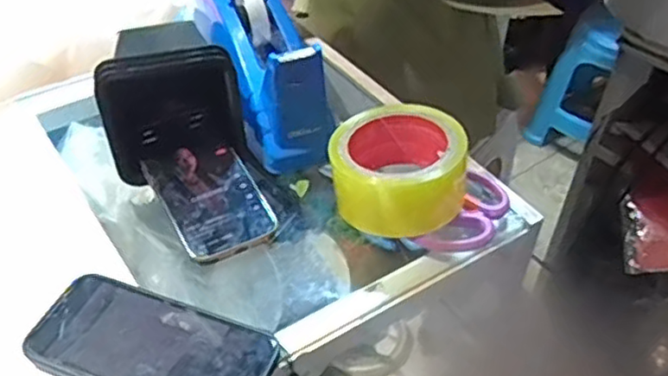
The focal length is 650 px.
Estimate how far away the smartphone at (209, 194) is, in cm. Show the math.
Edge pixels: (179, 142), (242, 251)
True size parallel to the image plane: about 10.0 cm
Size in pixels = sqrt((242 - 179)^2 + (251 - 142)^2) = 126 px
Distance from the camera = focal length * true size / size in pixels = 650 * 10.0 / 126 = 51.6 cm
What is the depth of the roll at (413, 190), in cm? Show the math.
Edge pixels: (328, 161), (468, 161)
True size parallel to the image plane: about 10.8 cm
Size in pixels = 468 - 328 = 140 px
Distance from the camera = focal length * true size / size in pixels = 650 * 10.8 / 140 = 50.1 cm
